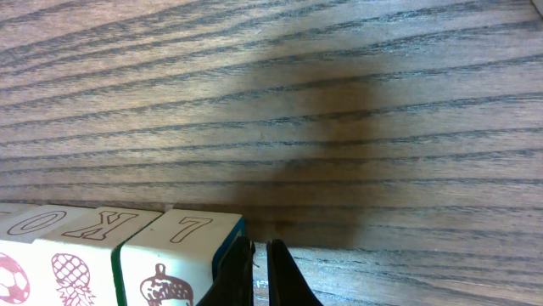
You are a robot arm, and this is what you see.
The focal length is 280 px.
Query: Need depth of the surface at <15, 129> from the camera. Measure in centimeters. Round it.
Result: 12 cm
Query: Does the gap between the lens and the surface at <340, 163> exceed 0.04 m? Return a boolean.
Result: True
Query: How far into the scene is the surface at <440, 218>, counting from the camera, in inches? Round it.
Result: 3 in
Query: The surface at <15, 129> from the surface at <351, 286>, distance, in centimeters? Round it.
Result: 15 cm
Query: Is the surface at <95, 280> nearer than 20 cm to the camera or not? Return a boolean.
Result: True
